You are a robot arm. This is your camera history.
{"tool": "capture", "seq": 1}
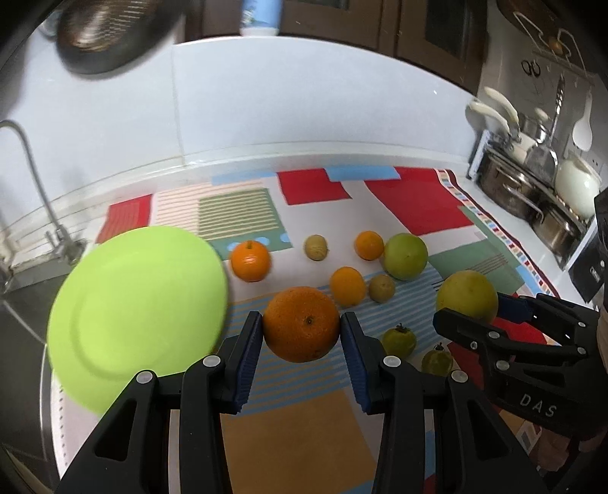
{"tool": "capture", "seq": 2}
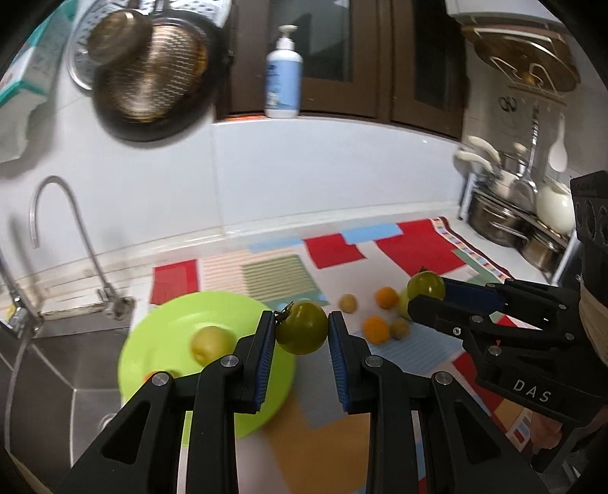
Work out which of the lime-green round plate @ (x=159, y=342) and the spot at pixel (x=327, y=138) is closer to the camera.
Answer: the lime-green round plate @ (x=159, y=342)
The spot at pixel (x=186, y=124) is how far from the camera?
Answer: roughly 28.2 cm
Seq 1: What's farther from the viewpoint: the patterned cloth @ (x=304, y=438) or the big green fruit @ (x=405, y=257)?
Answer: the big green fruit
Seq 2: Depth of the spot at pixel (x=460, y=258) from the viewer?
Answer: roughly 44.7 cm
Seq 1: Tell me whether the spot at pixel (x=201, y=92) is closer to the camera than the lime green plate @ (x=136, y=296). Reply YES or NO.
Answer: NO
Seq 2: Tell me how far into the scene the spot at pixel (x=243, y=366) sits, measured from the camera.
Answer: roughly 7.8 cm
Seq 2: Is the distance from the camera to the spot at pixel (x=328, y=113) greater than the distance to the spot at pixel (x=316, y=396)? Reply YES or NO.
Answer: YES
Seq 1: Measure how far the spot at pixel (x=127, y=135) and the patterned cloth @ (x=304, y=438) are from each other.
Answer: roughly 43.1 cm
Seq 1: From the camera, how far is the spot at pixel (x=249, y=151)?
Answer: roughly 35.0 cm
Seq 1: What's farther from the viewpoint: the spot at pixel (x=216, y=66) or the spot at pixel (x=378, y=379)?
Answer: the spot at pixel (x=216, y=66)
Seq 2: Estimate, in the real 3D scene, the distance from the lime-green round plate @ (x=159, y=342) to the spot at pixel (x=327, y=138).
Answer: roughly 42.9 cm
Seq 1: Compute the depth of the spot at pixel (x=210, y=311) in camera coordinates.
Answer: roughly 18.0 cm
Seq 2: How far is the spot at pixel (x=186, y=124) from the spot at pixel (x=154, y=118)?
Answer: roughly 5.5 cm
